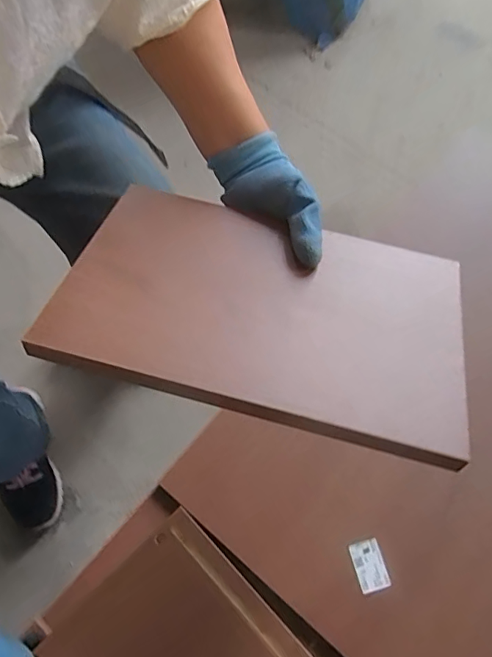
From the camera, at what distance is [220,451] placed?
718 mm

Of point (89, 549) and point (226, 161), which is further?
point (89, 549)

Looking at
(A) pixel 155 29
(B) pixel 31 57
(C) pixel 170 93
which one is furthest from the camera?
(C) pixel 170 93

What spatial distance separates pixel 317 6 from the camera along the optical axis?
137.9cm

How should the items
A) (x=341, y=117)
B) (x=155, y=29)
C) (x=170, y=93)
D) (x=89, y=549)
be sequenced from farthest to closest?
(x=341, y=117), (x=89, y=549), (x=170, y=93), (x=155, y=29)

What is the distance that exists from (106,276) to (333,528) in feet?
1.657

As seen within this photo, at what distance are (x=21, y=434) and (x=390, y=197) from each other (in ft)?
3.502

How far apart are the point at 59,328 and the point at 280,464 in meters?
0.457

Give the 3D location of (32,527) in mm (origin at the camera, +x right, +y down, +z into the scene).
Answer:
(-387, 360, 879)

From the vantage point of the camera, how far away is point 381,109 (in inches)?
54.61

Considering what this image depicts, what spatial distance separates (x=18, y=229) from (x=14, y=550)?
72.2 centimetres

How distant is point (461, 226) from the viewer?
4.115ft

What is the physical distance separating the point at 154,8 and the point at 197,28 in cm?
4.4

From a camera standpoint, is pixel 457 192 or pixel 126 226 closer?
pixel 126 226

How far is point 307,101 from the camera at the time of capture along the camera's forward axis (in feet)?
4.570

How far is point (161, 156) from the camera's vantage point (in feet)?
2.433

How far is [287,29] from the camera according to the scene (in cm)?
142.9

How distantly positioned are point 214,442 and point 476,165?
3.367 ft

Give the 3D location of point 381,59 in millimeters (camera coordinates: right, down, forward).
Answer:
(402, -799, 1440)

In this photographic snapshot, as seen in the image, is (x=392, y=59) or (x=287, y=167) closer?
(x=287, y=167)

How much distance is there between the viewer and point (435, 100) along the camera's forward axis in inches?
54.81

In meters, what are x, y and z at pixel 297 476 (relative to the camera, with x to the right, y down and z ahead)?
(0.073, 0.213, 0.698)

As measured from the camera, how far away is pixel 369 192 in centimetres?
133.4
